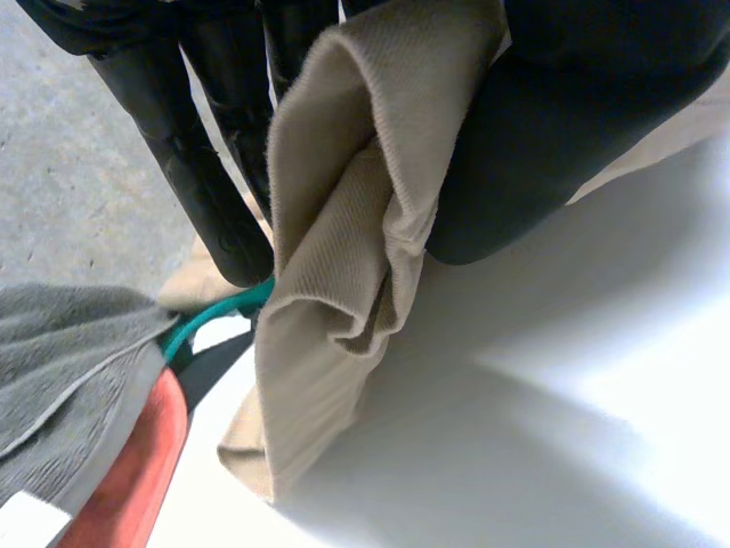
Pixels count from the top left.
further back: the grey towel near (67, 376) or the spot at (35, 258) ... the spot at (35, 258)
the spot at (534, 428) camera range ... 17.3cm
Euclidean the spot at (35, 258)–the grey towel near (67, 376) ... 35.7cm
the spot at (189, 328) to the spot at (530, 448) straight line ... 26.8cm
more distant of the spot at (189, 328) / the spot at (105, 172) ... the spot at (105, 172)
